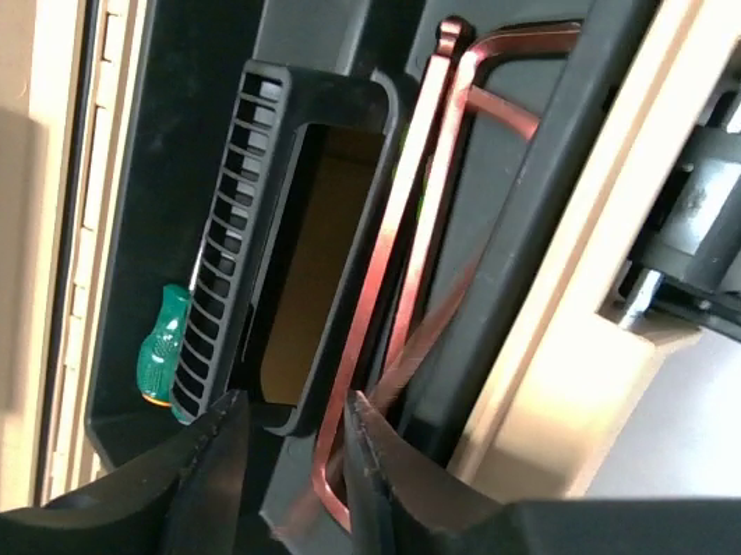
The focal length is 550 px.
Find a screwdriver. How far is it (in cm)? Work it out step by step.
Pixel: (162, 349)
Edges: (150, 402), (172, 284)
Apparent size = sqrt((172 - 150)^2 + (402 - 284)^2) = 120 px
True size ≈ 6.1 cm
Distance from the camera = focal length * true size / apparent size = 550 * 6.1 / 120 = 28.0 cm
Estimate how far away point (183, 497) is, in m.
0.083
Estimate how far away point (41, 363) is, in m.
0.292
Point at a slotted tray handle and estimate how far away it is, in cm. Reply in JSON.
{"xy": [229, 250], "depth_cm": 18.3}
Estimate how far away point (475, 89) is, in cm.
15.7
